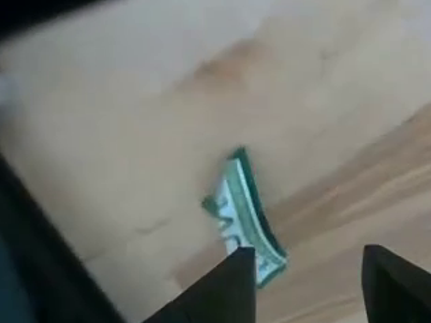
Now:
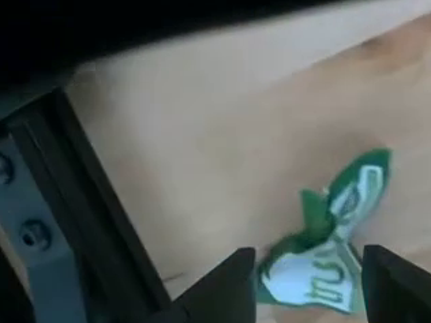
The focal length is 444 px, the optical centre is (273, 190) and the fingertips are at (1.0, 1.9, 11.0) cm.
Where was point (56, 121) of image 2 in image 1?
out of view
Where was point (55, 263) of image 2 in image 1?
out of view
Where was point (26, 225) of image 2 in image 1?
out of view
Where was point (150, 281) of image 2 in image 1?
[73, 263]
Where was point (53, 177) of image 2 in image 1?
out of view
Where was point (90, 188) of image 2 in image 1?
[13, 198]
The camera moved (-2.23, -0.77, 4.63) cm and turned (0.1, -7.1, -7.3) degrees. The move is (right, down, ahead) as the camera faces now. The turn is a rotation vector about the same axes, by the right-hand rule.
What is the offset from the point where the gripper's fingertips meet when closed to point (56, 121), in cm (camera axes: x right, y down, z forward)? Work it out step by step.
In image 1: out of view, so can't triangulate
Depth ≈ 12.0 cm
Right of the camera = (x - centre x) · depth / focal length = (56 - 273) · 12.0 / 444 = -5.9 cm
Down from the camera = (y - centre y) · depth / focal length = (121 - 190) · 12.0 / 444 = -1.9 cm
From the fingertips = (right, down, depth) - fingertips = (-5.9, -1.9, 12.0) - (1.0, 1.9, 11.0) = (-6.9, -3.8, 1.0) cm
Is that point where the fingertips would close? no
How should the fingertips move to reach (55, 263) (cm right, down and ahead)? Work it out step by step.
In image 1: out of view, so can't triangulate
Depth ≈ 11.3 cm
Right of the camera = (x - centre x) · depth / focal length = (55 - 273) · 11.3 / 444 = -5.5 cm
Down from the camera = (y - centre y) · depth / focal length = (263 - 190) · 11.3 / 444 = 1.9 cm
From the fingertips = (right, down, depth) - fingertips = (-5.5, 1.9, 11.3) - (1.0, 1.9, 11.0) = (-6.5, 0.0, 0.3) cm
Is that point where the fingertips would close? no
